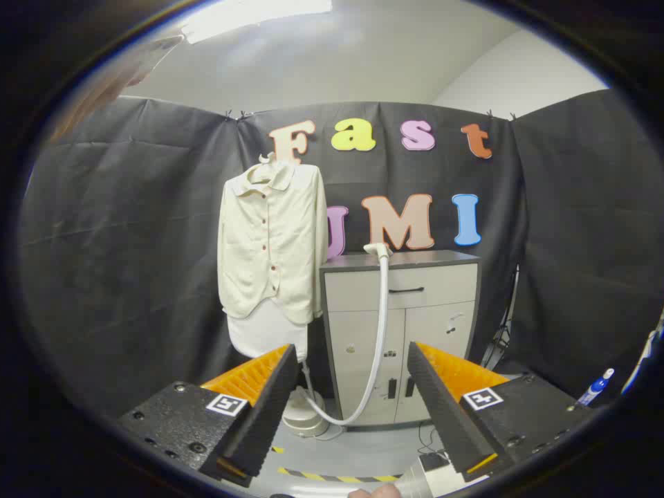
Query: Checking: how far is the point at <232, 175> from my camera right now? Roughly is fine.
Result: 106 cm.
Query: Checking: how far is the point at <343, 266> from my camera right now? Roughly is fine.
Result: 70 cm.
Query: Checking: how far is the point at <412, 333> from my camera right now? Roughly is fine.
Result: 69 cm.
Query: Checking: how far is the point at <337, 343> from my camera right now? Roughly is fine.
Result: 72 cm.
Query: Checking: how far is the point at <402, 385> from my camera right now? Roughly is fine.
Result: 71 cm.
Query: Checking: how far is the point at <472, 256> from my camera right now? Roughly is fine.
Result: 68 cm.
